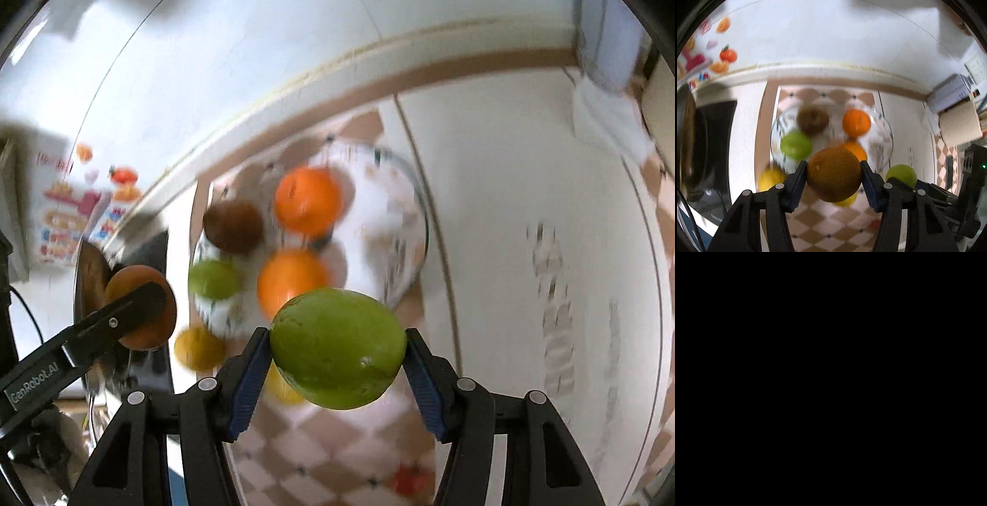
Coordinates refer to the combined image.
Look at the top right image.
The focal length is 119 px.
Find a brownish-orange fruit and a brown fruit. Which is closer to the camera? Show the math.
Brownish-orange fruit: at (833, 174), depth: about 9.1 cm
Brown fruit: at (812, 121), depth: about 20.8 cm
Depths: 9.1 < 20.8
Answer: brownish-orange fruit
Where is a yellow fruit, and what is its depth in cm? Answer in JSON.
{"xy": [770, 178], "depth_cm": 17.9}
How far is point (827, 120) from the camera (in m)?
0.230
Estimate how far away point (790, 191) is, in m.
0.071
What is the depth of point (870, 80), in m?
0.328
